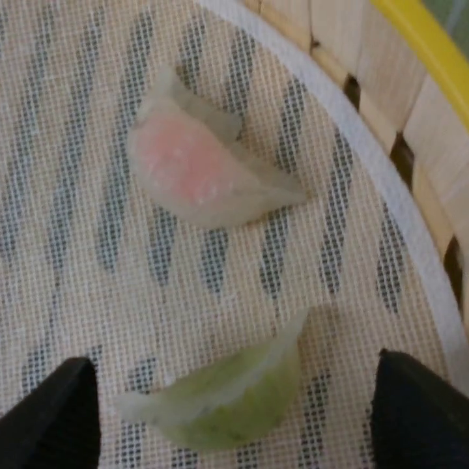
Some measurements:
> Width of the pinkish dumpling located at x=200, y=174 please.
2.7 centimetres.
> Find the distance between the pinkish dumpling located at x=200, y=174 and the camera.
13.7 centimetres.
> What's the biggest dimension of the pinkish dumpling located at x=200, y=174?
4.0 centimetres.
